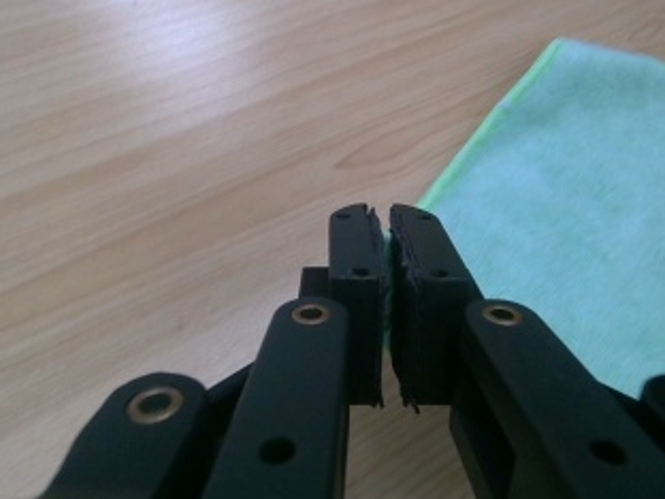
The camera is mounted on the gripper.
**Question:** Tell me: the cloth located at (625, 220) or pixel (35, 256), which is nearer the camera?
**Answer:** Pixel (35, 256)

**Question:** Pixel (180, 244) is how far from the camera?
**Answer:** 16.5 centimeters

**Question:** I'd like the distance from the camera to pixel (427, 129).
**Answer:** 20.3 centimeters

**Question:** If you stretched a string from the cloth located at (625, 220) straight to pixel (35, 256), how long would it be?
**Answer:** 22.4 centimeters

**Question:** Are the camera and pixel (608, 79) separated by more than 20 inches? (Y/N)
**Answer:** N

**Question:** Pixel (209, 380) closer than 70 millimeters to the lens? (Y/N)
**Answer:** N

